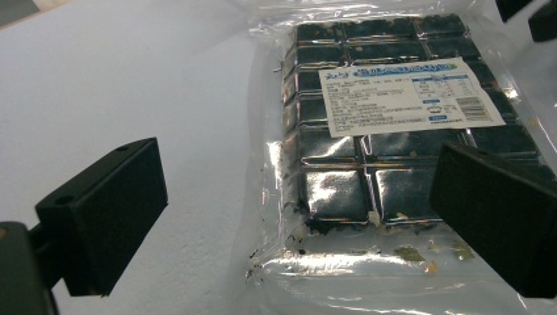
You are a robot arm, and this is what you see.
For this image, determine the depth of the white label. Answer: 165 mm.
Measure longest side of the white label. Answer: 92 mm.
